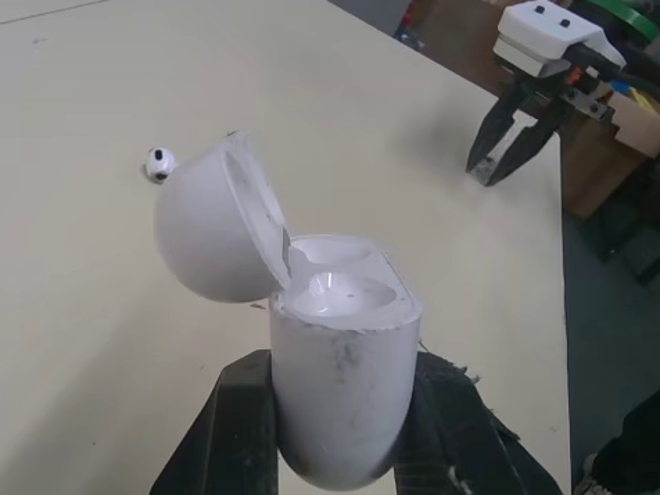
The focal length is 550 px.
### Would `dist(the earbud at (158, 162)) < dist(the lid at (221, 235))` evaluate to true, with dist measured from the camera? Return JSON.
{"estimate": "no"}

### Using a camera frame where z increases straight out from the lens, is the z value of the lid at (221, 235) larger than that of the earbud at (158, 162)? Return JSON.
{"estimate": "no"}

